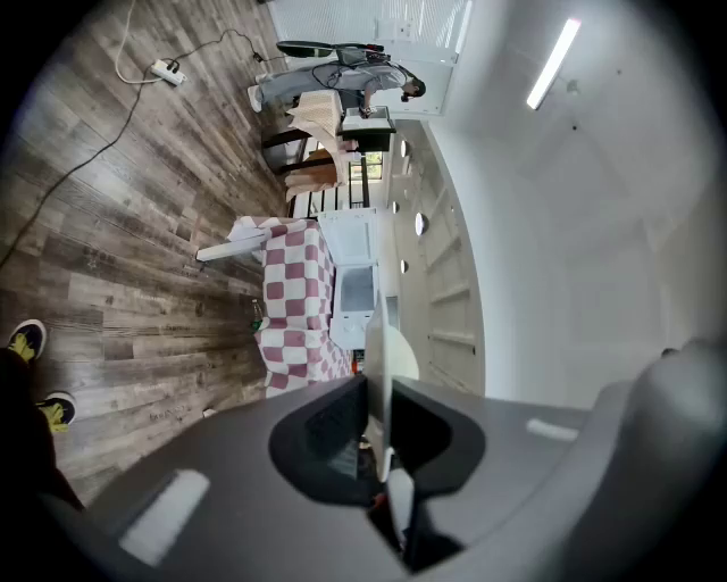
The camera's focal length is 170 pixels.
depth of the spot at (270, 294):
0.65m
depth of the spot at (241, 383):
1.02m
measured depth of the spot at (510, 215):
1.84m
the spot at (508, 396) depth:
1.52m
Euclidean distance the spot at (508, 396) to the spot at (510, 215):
2.36m
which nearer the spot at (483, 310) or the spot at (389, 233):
The spot at (483, 310)
